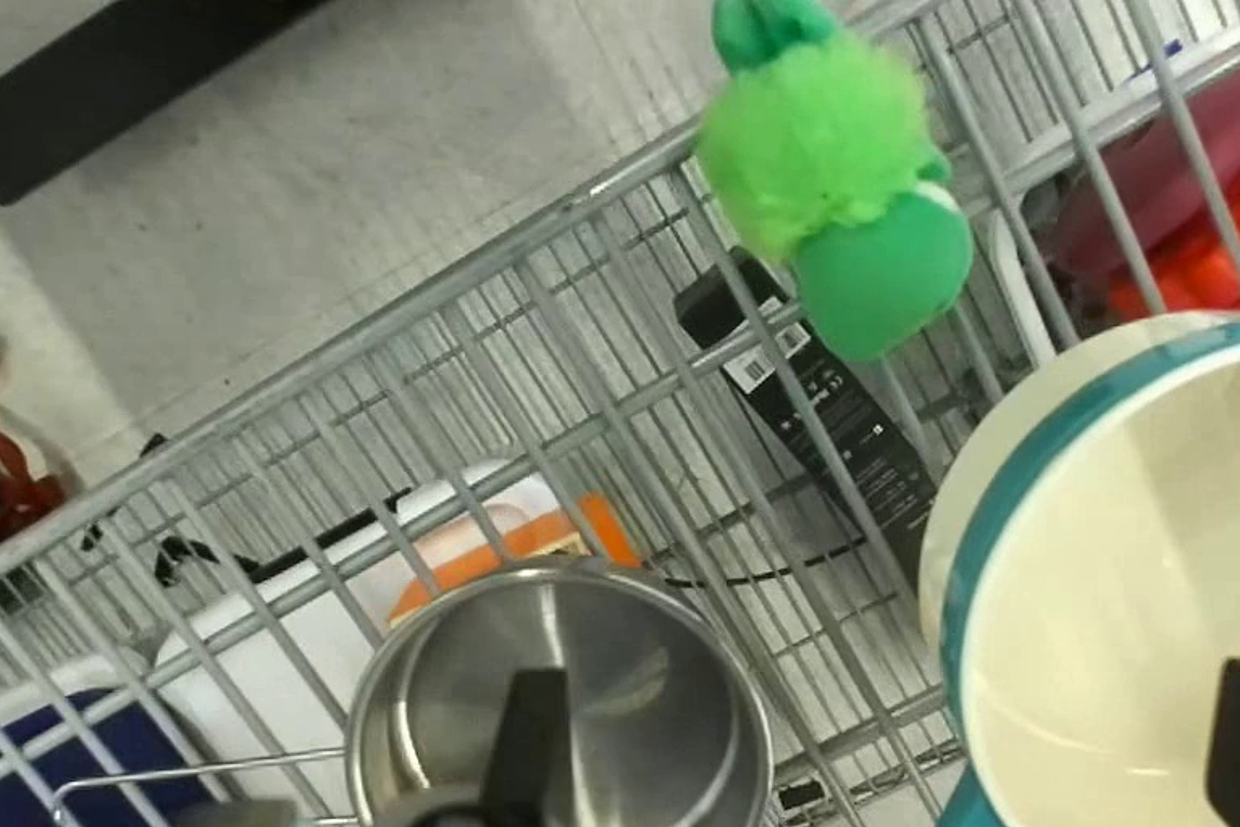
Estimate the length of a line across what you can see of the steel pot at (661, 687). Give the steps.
Physical size ≈ 10.1 cm
Edges: (366, 666), (772, 759)
Size in pixels = √((772 - 366)² + (759 - 666)²) = 417 px
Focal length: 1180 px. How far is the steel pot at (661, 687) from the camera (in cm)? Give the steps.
Depth = focal length · physical size / size in pixels = 1180 · 10.1 / 417 = 28.6 cm
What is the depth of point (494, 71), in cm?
94.9
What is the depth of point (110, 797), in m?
0.323
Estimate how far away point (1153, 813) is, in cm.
27.6
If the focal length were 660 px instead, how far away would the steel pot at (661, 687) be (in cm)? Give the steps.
Depth = focal length · physical size / size in pixels = 660 · 10.1 / 417 = 16.0 cm
